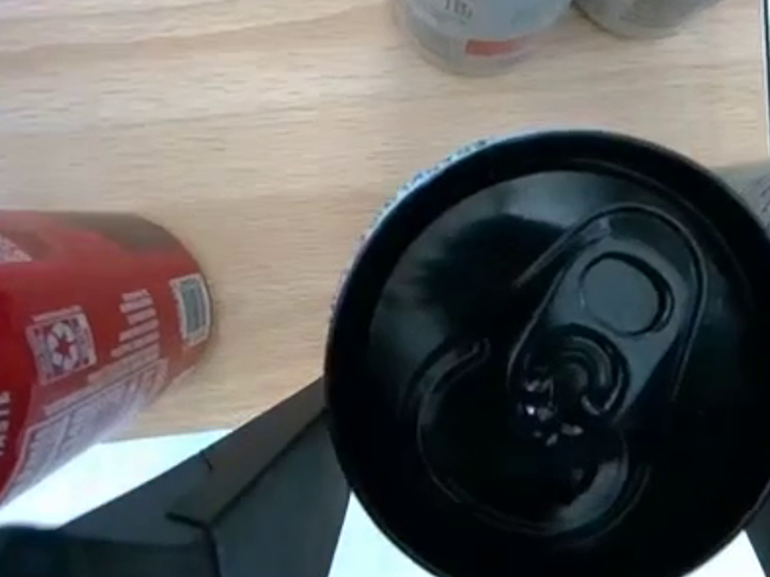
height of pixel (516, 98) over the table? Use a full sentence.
Relative to the table, the height of pixel (516, 98) is 0.0 cm.
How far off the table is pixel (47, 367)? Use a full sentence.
Pixel (47, 367) is 9.9 cm above the table.
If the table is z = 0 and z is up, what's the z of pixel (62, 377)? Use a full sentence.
Pixel (62, 377) is 9.5 cm above the table.
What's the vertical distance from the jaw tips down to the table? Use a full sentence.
The tool tip's height over the table is 11.4 cm.
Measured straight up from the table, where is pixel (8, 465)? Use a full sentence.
Pixel (8, 465) is 10.7 cm above the table.
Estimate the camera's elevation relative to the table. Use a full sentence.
The camera is 22.0 cm above the table.
